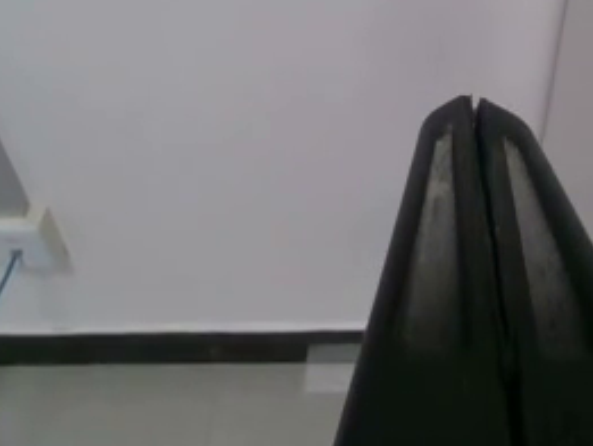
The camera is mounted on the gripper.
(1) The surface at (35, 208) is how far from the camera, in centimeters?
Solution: Estimated at 90.0 centimeters.
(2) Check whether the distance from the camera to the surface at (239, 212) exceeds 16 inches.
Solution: yes
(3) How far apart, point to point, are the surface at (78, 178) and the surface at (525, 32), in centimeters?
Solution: Somewhere around 50.5 centimeters.
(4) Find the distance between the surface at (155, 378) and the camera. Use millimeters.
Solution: That's 1121 millimeters.
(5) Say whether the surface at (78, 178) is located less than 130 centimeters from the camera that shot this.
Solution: yes
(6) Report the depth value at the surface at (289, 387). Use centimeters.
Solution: Approximately 108.4 centimeters.
